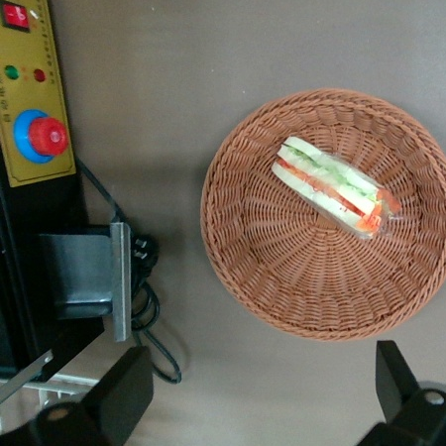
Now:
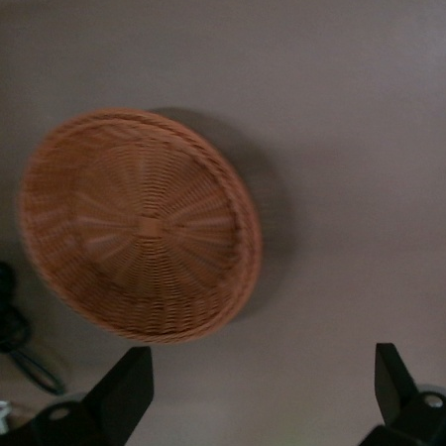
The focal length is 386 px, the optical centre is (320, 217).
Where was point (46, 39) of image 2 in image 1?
[264, 13]
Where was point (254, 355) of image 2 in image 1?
hidden
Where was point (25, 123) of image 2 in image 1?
[216, 94]
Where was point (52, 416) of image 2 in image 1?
on the gripper
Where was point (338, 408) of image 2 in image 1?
out of view
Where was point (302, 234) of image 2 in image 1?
out of view
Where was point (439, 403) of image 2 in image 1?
on the gripper
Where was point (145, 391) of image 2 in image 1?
on the gripper
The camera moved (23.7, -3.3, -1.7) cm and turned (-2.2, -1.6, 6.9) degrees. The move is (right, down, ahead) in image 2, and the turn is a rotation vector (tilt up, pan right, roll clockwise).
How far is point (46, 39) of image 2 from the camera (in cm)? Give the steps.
Same point in image 1: (264, 13)
Lens distortion: small
Without the rotation = (264, 13) rotated by (2.2, 1.6, -6.9) degrees = (249, 2)
Disparity in x = 249 - 46 = 203 px
Pixels from centre = 249 - 320 = -71 px
Depth = (focal length × move right - pixels from centre × move ahead) / disparity = (386 × 23.7 - (-71) × (-1.7)) / 203 = (9148.2 - 120.7) / 203 = 9027.5 / 203 = 44.5 cm
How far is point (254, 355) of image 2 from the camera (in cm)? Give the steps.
Same point in image 1: hidden, so can't triangulate
Depth ≈ 55.6 cm
